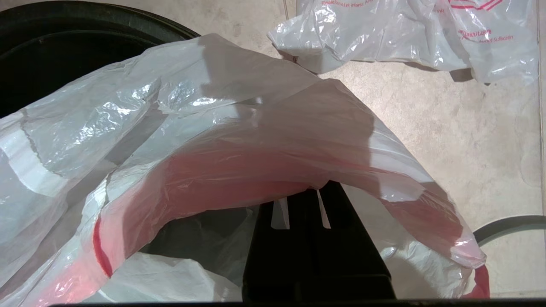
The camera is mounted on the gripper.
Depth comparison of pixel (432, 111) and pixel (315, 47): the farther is pixel (432, 111).
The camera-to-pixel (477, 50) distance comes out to 27.7 centimeters.
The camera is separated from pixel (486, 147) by 36.5 centimeters.
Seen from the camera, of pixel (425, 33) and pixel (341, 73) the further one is pixel (341, 73).
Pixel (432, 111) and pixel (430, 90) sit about 2.8 centimeters from each other.
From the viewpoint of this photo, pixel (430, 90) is 36.4 centimeters away.
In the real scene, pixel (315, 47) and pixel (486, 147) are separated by 27.4 centimeters, point to point.
